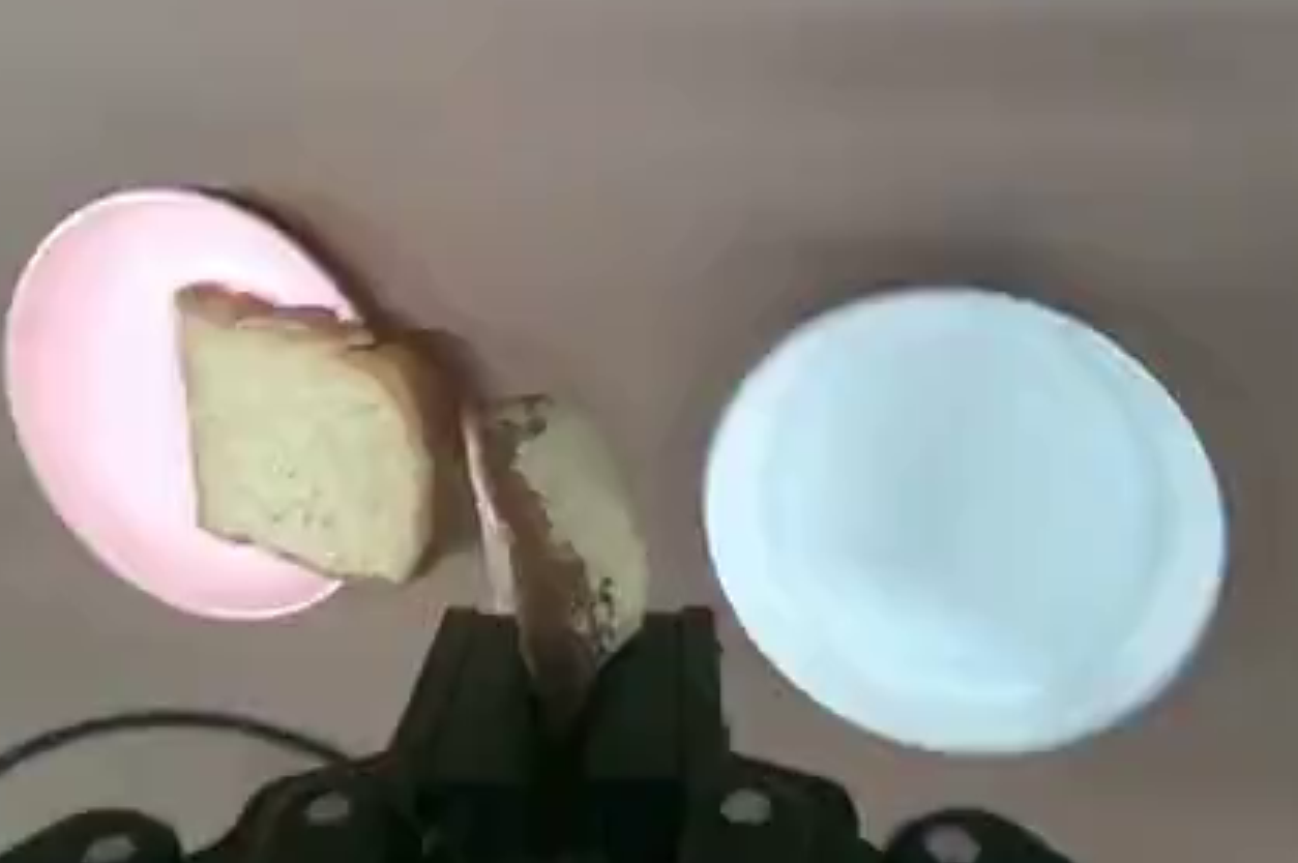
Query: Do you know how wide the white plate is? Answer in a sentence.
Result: Edge to edge, the white plate spans 187 mm.
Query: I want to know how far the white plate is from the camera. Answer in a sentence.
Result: The white plate appears at a camera distance of 453 mm.
